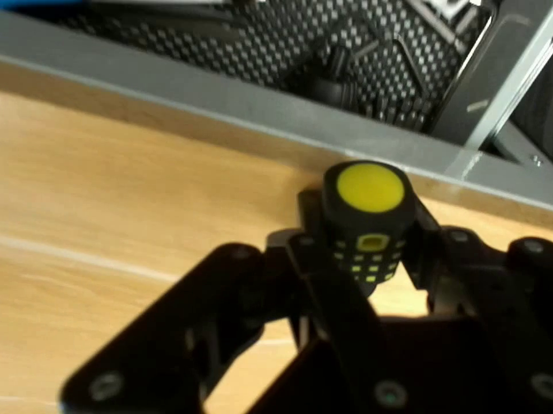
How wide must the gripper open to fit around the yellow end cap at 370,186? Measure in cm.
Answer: Around 2.3 cm across.
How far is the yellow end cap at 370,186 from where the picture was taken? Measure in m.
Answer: Estimated at 0.142 m.
